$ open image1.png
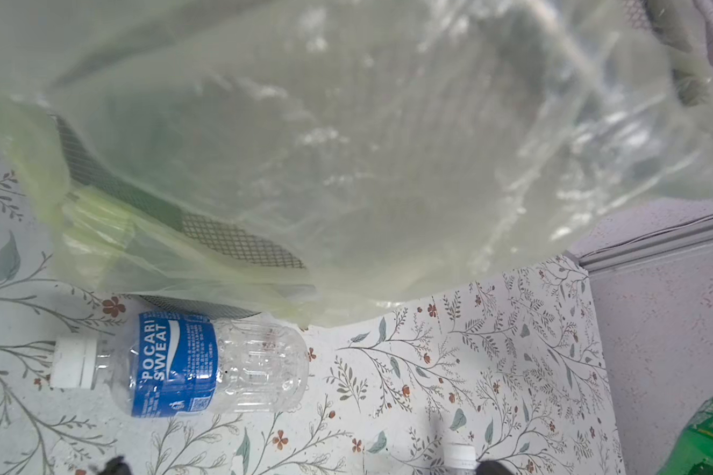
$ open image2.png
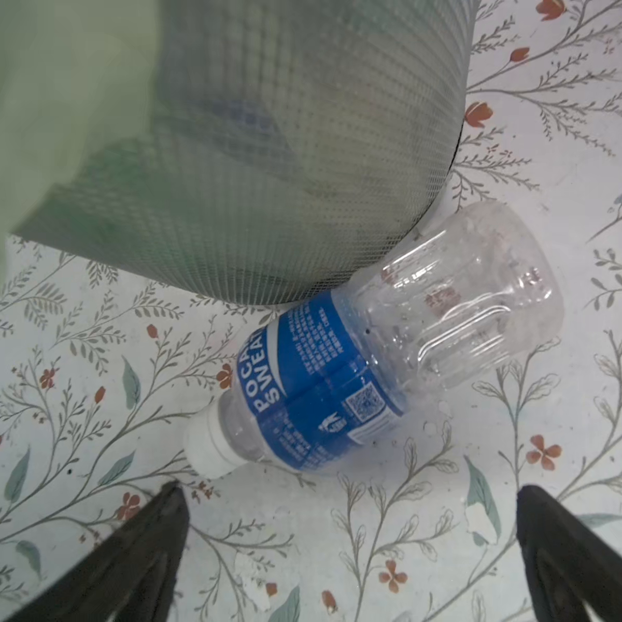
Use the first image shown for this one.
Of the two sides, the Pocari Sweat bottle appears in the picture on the left.
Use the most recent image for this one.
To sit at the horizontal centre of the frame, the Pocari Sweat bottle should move left.
